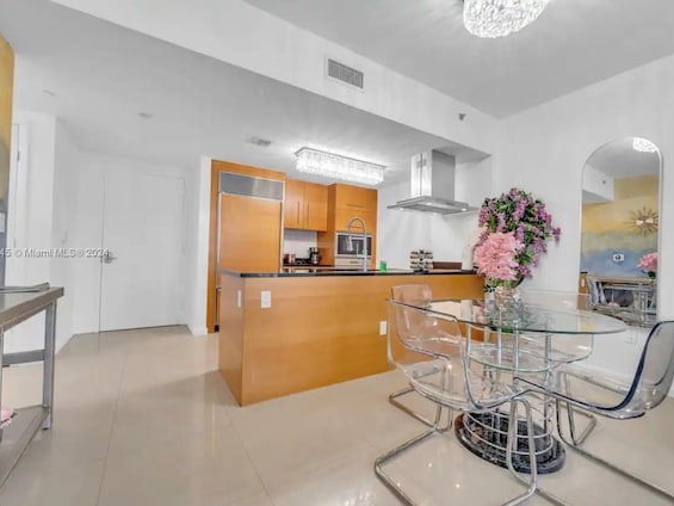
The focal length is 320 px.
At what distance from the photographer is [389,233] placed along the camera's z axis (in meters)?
5.40

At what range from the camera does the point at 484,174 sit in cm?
377

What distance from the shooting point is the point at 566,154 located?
3.14 meters

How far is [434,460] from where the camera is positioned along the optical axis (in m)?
1.67

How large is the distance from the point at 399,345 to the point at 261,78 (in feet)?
6.73

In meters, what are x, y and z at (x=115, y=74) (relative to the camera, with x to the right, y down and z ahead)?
(-1.55, -1.24, 2.25)

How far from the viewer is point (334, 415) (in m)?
2.10

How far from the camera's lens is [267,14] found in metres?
2.17

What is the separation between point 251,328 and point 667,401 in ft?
10.2

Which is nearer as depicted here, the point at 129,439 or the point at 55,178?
the point at 129,439

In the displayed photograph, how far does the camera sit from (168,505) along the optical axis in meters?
1.37

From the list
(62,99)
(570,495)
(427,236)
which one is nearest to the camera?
(570,495)

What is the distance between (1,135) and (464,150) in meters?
3.80

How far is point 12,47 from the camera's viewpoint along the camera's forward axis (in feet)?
6.52

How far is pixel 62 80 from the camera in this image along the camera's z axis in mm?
2357

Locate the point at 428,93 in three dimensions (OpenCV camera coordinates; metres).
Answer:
(0.86, -1.50, 3.03)

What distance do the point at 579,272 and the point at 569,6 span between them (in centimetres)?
216

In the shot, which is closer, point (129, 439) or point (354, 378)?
point (129, 439)

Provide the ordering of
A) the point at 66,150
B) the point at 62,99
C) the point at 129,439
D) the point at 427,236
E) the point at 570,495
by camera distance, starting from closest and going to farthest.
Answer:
1. the point at 570,495
2. the point at 129,439
3. the point at 62,99
4. the point at 66,150
5. the point at 427,236

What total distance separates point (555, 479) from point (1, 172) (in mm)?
3518

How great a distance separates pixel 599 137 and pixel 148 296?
5390mm

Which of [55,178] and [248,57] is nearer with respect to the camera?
[248,57]

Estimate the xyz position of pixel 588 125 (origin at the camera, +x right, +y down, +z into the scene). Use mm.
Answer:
(2335, -1179, 2986)
